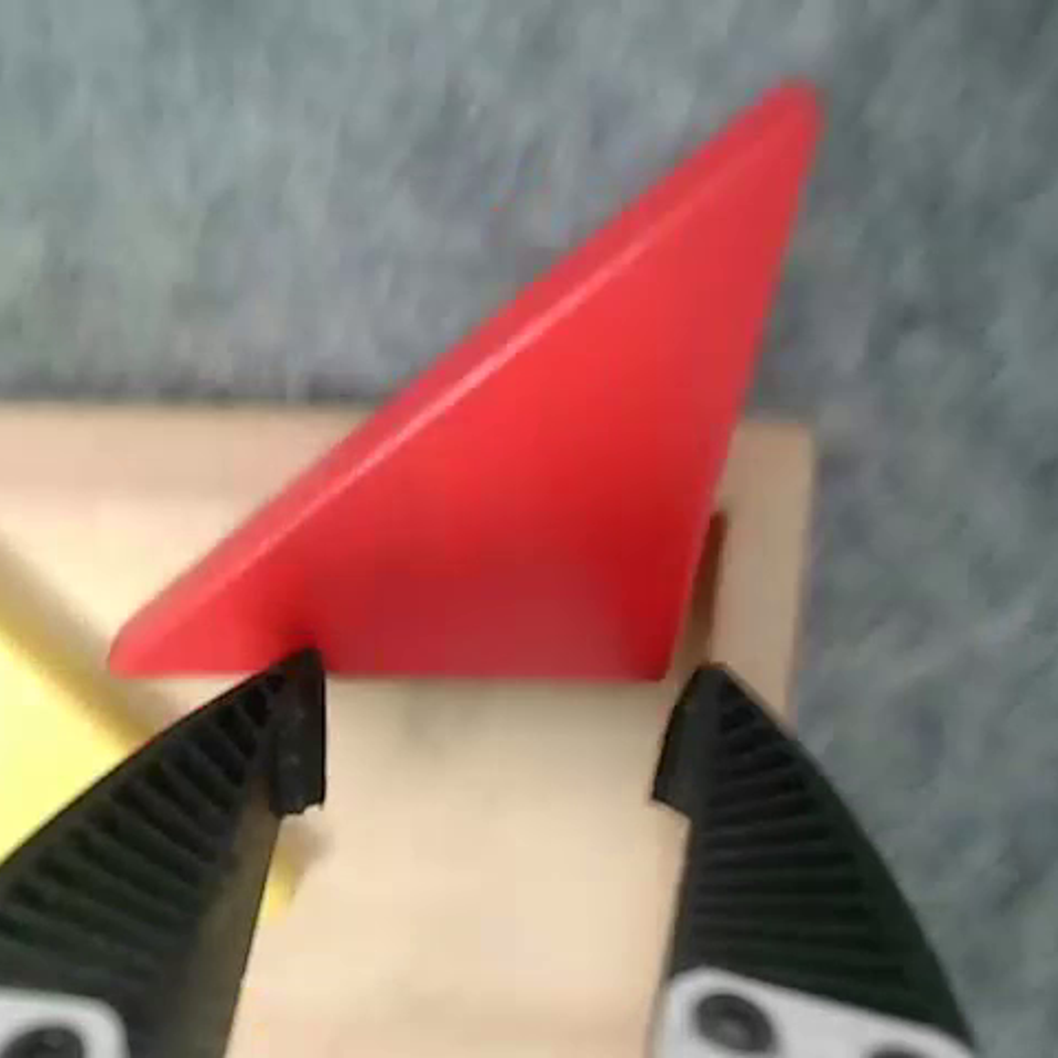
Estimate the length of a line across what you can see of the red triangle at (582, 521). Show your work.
Real size ~ 4.4 cm
Edge pixels: (443, 355), (675, 632)
Size in pixels = sqrt((675 - 443)**2 + (632 - 355)**2) = 361 px
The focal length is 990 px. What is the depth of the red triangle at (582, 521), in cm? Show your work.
Depth = focal length * real size / size in pixels = 990 * 4.4 / 361 = 12.1 cm
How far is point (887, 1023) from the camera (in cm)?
7.2
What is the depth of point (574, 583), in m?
0.119
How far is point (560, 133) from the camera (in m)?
0.117
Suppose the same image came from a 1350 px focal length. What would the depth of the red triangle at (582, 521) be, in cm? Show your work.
Depth = focal length * real size / size in pixels = 1350 * 4.4 / 361 = 16.5 cm
